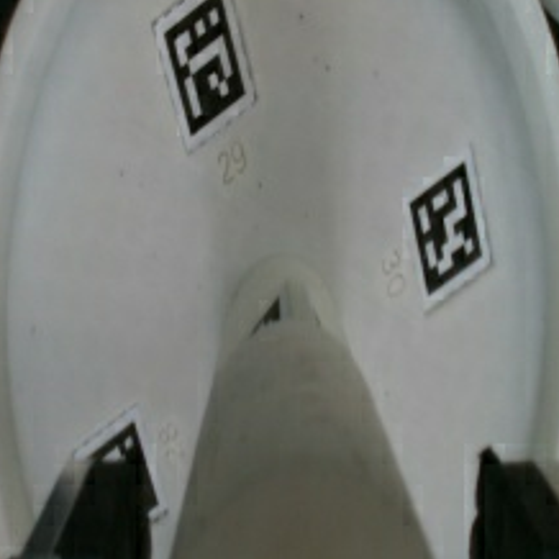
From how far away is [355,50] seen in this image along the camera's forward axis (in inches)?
5.11

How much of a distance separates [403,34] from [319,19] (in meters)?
0.03

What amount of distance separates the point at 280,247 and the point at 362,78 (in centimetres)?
4.1

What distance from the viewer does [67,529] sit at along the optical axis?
0.07m

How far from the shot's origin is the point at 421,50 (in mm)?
130

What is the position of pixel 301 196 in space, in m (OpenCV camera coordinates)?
(0.007, -0.016, 0.135)

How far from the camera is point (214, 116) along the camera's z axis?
13.1cm

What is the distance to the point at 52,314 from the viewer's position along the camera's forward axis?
0.14 metres

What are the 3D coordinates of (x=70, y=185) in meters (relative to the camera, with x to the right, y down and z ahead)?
(-0.067, -0.017, 0.131)

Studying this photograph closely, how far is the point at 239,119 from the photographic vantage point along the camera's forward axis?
0.431 ft

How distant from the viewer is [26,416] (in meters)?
0.14

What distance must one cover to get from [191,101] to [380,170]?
0.06 m

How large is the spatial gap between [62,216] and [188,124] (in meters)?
0.04

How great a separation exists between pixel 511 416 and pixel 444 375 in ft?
0.08

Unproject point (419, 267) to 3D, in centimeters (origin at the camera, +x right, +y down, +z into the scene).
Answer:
(4.8, -0.2, 13.8)

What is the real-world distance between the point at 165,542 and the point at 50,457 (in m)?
0.04

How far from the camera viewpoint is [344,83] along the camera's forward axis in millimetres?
131

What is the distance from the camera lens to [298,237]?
136 mm
